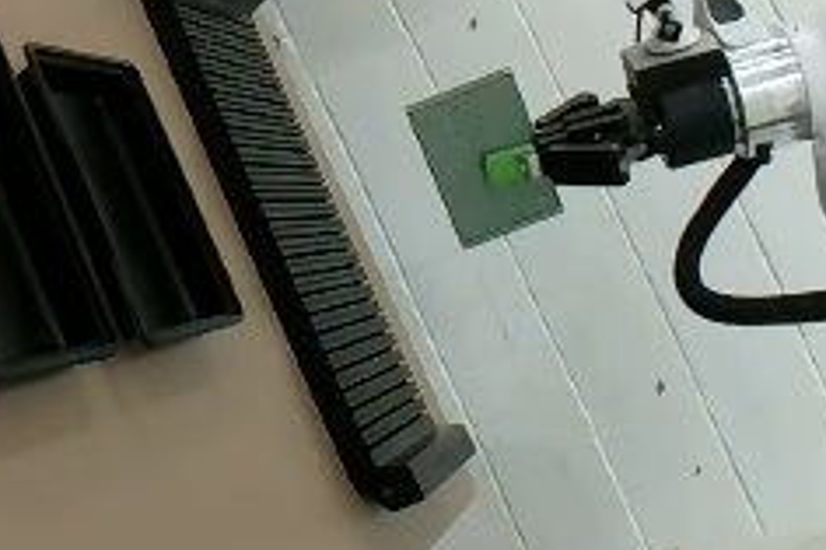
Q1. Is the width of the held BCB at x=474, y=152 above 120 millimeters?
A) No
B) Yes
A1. A)

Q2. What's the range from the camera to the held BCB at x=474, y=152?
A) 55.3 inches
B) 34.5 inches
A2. B)

